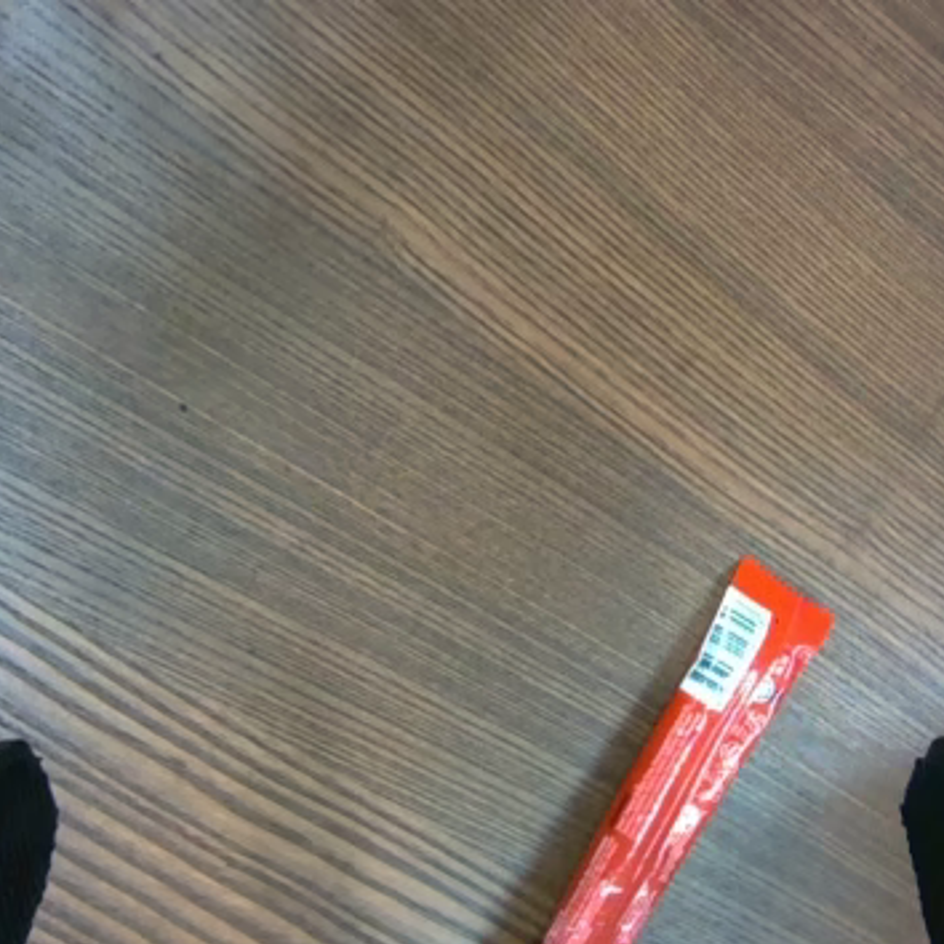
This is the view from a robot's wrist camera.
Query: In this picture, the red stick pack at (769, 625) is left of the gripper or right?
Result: right
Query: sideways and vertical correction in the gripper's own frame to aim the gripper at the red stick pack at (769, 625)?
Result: It's 3.3 inches to the right and 3.0 inches down in the gripper's frame.
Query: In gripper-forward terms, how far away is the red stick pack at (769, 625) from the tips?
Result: About 5.4 inches along the axis.
